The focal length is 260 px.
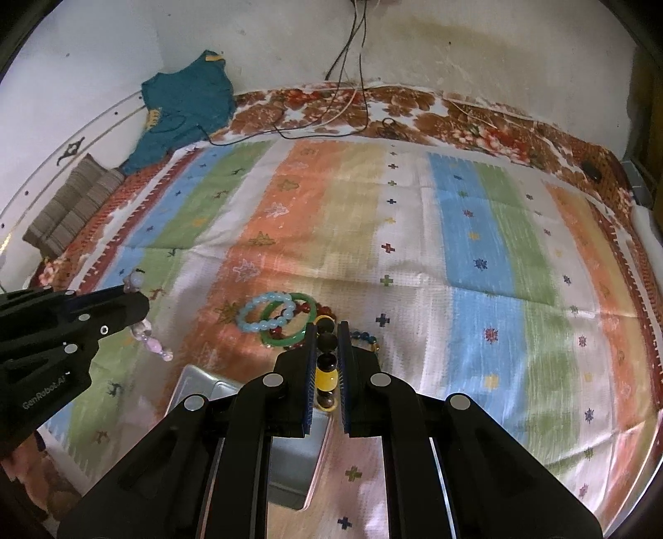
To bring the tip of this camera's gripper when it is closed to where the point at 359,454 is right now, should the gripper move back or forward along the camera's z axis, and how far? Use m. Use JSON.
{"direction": "forward", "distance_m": 0.064}

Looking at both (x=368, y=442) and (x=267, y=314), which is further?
(x=267, y=314)

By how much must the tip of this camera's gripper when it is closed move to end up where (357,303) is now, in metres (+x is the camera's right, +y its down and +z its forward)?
(0.031, 0.002, 0.174)

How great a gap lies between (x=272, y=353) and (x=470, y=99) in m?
0.958

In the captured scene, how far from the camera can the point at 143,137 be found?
633 mm

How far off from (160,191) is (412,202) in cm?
58.1

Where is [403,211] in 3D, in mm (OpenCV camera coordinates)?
(119, -98, 400)

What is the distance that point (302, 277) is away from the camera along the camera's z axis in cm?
33.3

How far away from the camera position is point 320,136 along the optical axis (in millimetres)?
589

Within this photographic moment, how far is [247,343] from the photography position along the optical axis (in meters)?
0.282

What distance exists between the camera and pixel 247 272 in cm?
34.3

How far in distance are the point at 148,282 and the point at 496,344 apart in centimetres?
50.8

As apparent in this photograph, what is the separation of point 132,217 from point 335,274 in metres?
0.515

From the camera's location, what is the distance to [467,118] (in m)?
0.603

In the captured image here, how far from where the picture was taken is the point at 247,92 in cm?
80.9

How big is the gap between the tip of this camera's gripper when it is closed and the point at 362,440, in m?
0.148

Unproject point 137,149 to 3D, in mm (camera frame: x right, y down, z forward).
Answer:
(-679, -427, 626)

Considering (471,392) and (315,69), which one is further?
(315,69)

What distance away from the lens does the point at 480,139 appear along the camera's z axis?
0.573 meters

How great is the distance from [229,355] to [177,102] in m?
0.959

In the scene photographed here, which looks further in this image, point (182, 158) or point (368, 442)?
point (182, 158)

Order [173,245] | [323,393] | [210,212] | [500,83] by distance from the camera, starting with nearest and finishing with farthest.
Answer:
[323,393]
[173,245]
[210,212]
[500,83]

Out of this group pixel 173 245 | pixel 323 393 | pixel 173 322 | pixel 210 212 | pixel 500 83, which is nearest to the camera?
pixel 323 393

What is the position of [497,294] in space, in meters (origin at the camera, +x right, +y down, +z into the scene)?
(0.227, 0.032, 0.292)

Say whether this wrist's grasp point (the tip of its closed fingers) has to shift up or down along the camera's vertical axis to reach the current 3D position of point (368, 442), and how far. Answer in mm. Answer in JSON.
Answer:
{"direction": "down", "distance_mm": 126}

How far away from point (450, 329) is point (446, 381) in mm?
61

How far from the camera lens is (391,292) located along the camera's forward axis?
0.307 meters
